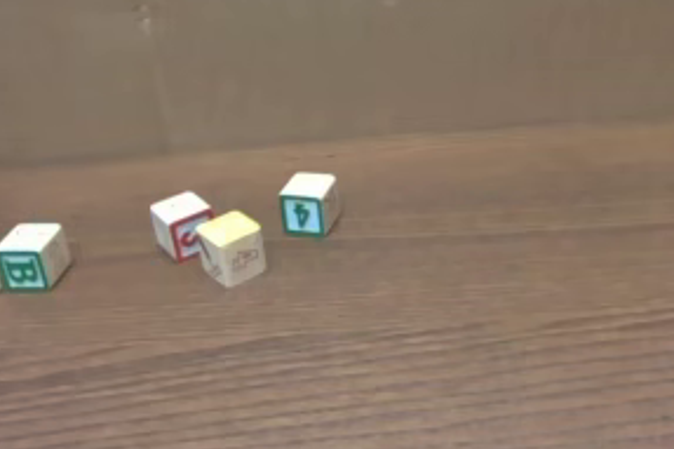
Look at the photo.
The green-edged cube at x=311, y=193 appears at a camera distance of forty-nine centimetres.
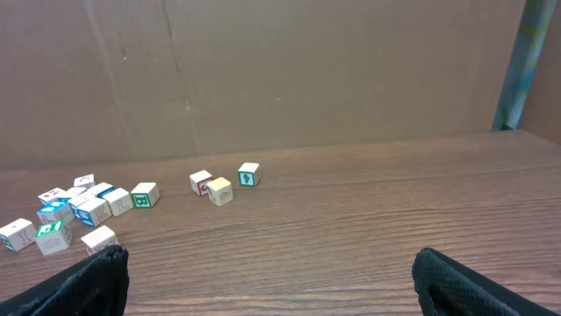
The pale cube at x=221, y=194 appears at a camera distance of forty-five centimetres.
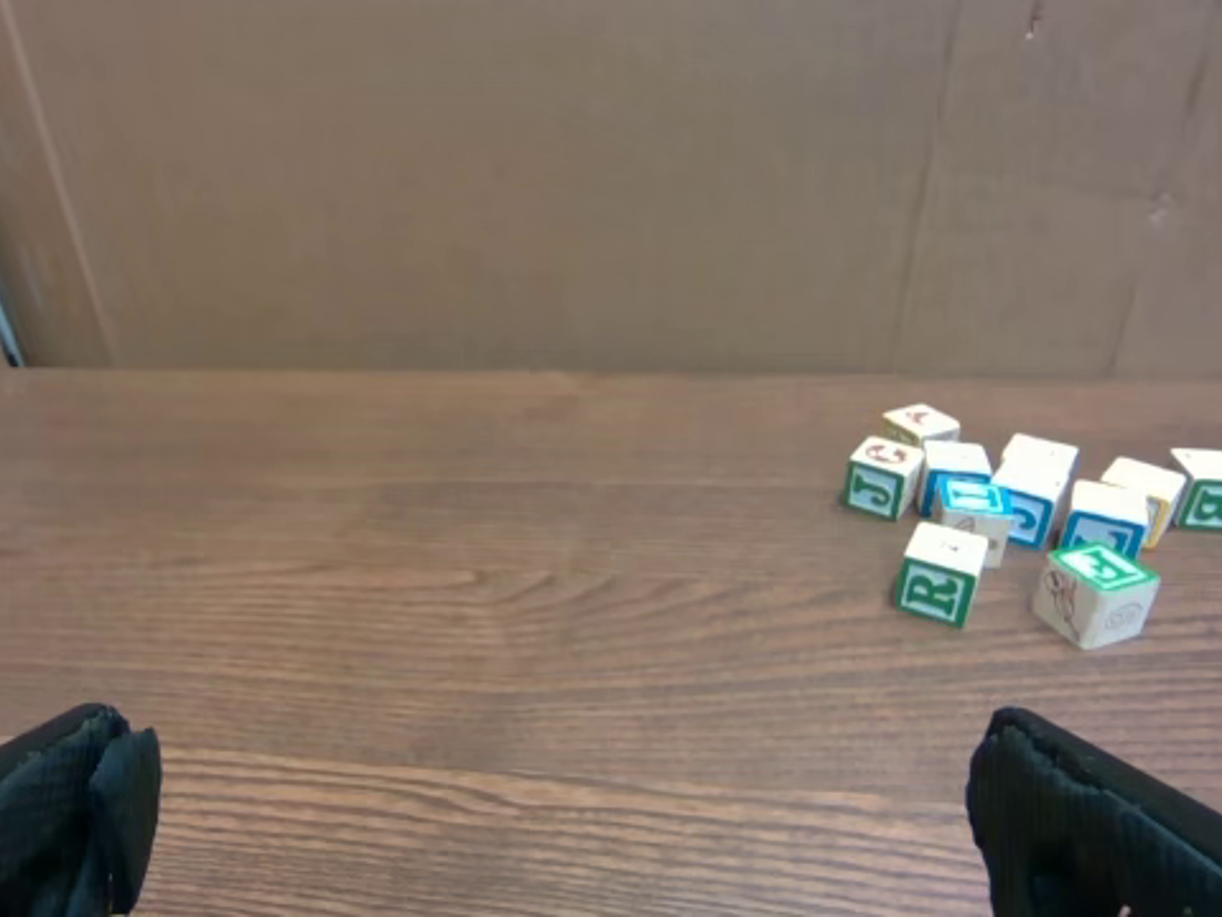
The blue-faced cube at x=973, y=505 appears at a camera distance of thirty-eight centimetres.
